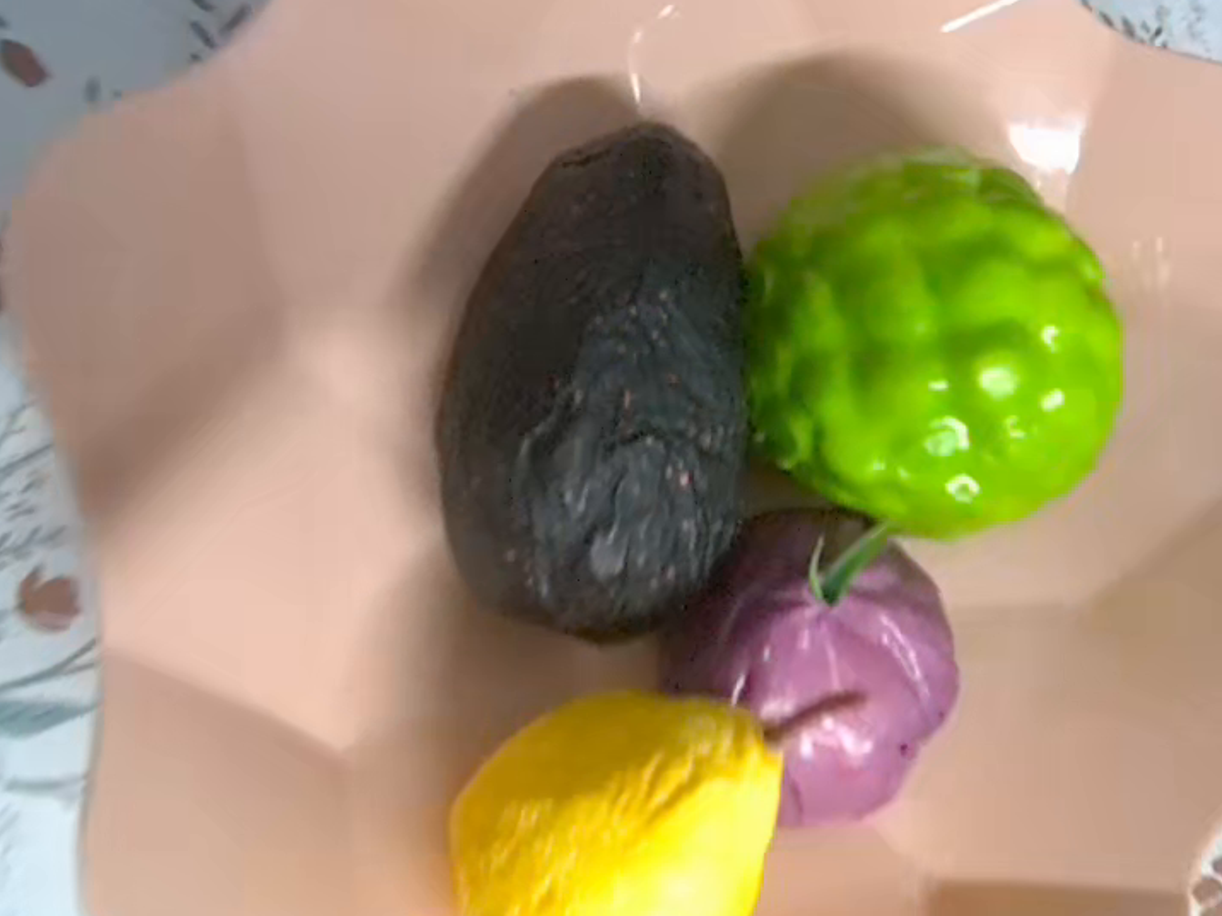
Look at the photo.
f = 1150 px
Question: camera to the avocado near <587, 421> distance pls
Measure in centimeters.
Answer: 19.2 centimeters

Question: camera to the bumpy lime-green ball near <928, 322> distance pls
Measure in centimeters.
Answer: 19.3 centimeters

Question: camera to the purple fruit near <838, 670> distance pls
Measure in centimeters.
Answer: 20.3 centimeters

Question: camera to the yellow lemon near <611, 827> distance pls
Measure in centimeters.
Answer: 17.7 centimeters

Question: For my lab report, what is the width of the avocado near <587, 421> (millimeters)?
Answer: 53 millimeters

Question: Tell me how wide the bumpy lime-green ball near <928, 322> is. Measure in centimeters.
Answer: 6.4 centimeters

